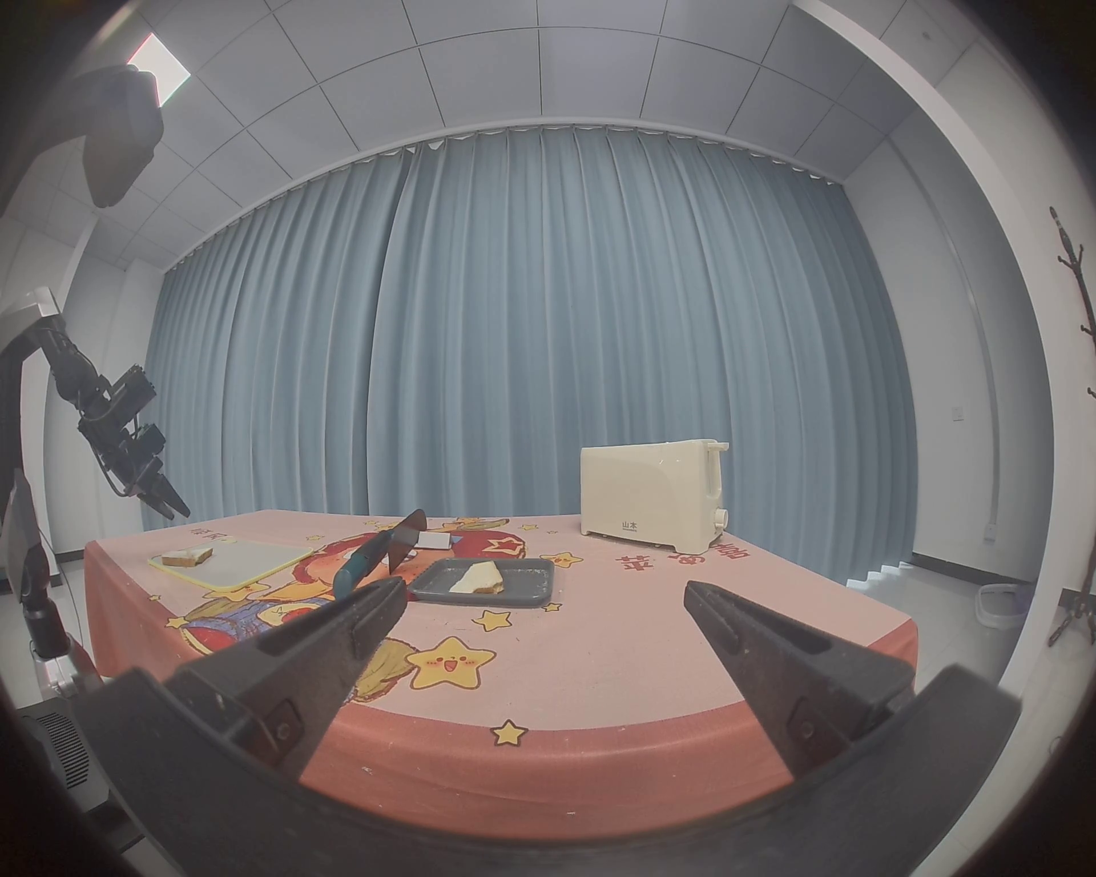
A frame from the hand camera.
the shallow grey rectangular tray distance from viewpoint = 13.2 inches
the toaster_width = 5.8 inches
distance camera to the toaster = 16.2 inches
